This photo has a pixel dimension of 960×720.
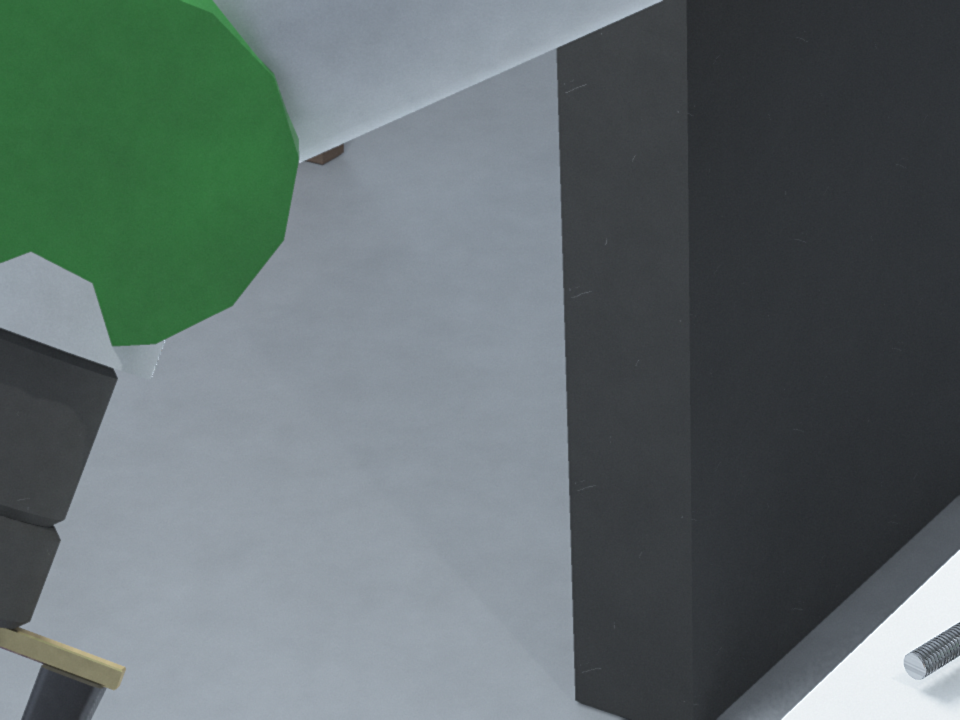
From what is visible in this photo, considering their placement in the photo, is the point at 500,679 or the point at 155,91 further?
the point at 500,679

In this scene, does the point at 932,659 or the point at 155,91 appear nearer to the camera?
the point at 155,91

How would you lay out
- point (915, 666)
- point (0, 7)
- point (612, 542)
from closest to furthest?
point (0, 7) → point (915, 666) → point (612, 542)

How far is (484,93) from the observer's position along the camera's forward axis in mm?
3839

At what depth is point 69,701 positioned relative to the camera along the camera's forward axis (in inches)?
33.68

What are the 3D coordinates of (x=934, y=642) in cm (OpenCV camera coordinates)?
(18.2, 11.3, 128.0)

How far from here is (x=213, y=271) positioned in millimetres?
834

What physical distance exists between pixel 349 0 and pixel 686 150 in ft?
5.109

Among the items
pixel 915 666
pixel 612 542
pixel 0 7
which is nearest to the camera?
pixel 0 7

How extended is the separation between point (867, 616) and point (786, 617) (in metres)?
0.106

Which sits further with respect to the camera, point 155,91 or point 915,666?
point 915,666

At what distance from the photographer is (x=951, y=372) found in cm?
283.8

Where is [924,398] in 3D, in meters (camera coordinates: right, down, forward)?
(0.389, 0.034, 2.802)

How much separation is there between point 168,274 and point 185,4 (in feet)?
0.246

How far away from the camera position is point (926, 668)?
127.0 cm

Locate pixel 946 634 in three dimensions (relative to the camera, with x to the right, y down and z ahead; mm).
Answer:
(187, 110, 1285)

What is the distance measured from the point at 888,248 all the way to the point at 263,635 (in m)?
0.627

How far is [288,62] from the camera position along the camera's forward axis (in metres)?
0.811

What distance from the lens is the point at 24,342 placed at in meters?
0.840

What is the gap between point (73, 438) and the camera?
0.853m

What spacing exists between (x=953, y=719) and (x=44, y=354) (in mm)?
532

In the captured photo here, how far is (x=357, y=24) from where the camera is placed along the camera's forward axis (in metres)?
0.802

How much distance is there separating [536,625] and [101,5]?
6.498 ft
